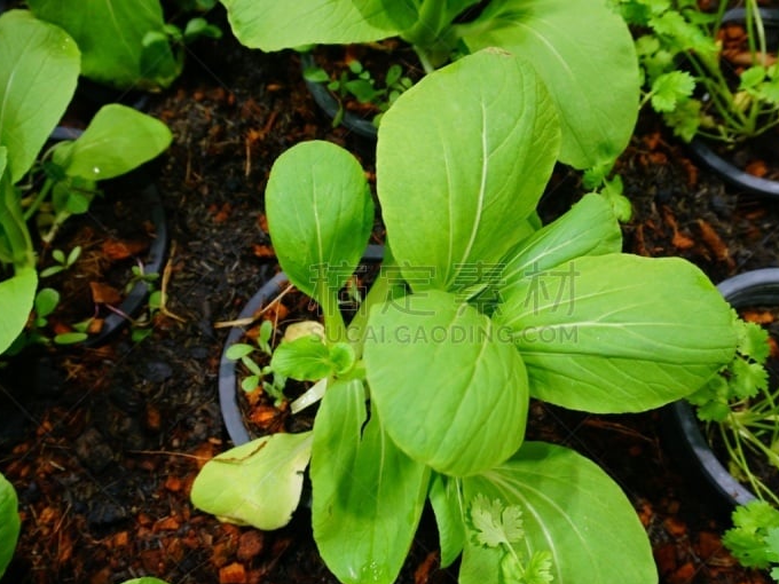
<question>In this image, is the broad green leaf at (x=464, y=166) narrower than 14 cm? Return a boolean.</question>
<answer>True</answer>
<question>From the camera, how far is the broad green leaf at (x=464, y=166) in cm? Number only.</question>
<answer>50.2</answer>
